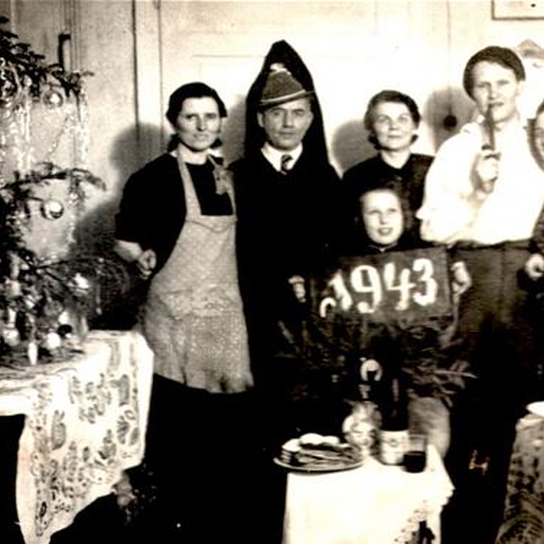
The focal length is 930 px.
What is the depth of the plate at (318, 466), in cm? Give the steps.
Endpoints: (273, 462), (360, 466)
Actual size ≈ 18.5 cm
Apparent size = √((360 - 273)² + (466 - 462)²) = 87 px
Depth = focal length × actual size / apparent size = 930 × 18.5 / 87 = 197.8 cm
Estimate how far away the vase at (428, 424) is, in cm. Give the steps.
Endpoints: (442, 399), (442, 458)
Actual size ≈ 15.5 cm
Apparent size = 458 - 399 = 59 px
Depth = focal length × actual size / apparent size = 930 × 15.5 / 59 = 244.3 cm
